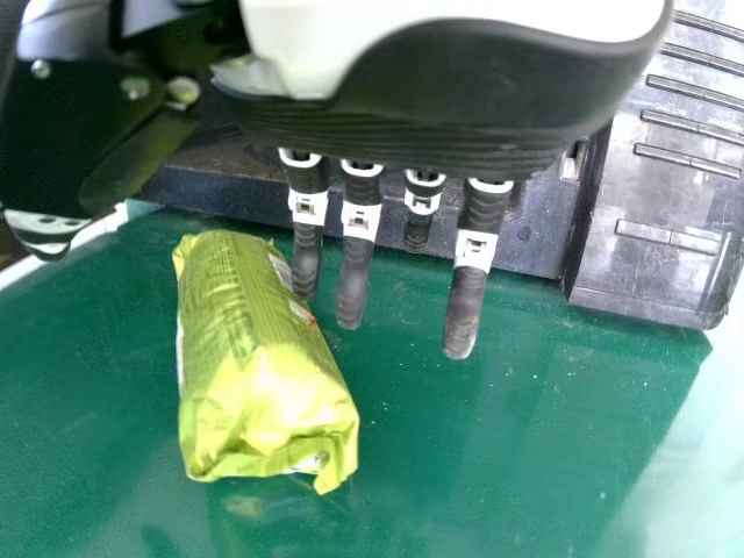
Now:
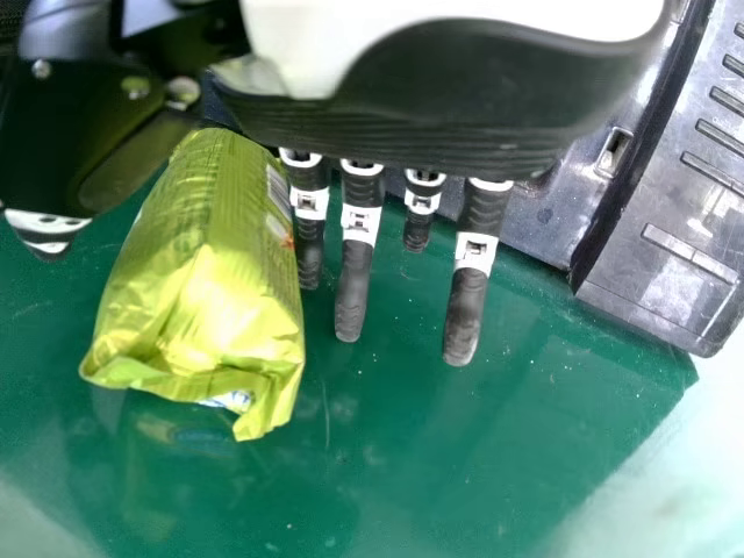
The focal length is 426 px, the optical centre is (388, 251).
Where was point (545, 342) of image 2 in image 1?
[547, 353]
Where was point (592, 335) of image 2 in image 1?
[593, 335]
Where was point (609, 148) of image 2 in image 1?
[570, 155]
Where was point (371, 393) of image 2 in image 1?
[390, 437]
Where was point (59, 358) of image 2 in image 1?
[114, 460]
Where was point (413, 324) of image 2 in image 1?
[419, 367]
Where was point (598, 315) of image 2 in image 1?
[596, 314]
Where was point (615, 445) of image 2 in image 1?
[628, 434]
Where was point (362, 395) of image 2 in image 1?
[382, 440]
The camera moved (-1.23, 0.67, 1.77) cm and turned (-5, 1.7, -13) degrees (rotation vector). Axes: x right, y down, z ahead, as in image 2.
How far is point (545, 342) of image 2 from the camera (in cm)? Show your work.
Same point in image 1: (547, 353)
Lens distortion: too large to triangulate
Estimated depth ≈ 19.3 cm
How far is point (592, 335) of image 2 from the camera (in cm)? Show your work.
Same point in image 1: (593, 335)
Lens distortion: too large to triangulate
Estimated depth ≈ 21.3 cm
